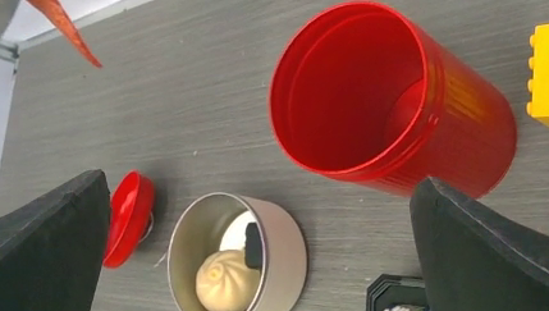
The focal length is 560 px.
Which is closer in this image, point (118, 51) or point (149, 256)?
point (149, 256)

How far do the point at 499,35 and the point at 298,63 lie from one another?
0.554 ft

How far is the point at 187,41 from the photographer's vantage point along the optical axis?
2.153 ft

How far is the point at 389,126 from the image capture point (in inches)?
18.07

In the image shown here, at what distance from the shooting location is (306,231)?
0.500 meters

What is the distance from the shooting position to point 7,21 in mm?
267

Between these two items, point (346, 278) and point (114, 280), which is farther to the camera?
point (114, 280)

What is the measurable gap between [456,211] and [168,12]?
0.631 meters

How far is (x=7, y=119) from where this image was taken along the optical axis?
0.976 meters

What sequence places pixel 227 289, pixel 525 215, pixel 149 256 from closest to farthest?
pixel 525 215, pixel 227 289, pixel 149 256

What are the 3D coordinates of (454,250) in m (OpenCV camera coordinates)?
(0.038, 0.020, 0.118)

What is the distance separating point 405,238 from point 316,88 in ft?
0.475

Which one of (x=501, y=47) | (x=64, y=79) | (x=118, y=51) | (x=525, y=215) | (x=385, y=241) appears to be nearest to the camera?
(x=525, y=215)

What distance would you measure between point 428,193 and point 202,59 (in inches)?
20.63

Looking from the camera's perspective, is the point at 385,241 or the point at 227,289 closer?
the point at 385,241

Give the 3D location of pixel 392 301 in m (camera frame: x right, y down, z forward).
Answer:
(0.080, 0.098, 0.382)

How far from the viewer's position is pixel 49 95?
84.8 cm

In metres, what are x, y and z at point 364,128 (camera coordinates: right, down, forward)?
(0.071, -0.022, 0.436)

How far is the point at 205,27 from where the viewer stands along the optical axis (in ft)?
2.099

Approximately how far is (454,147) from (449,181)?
3.5 cm

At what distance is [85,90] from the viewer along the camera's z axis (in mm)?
785

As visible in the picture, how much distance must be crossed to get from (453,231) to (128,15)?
0.705 m

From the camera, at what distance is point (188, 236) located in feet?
1.720
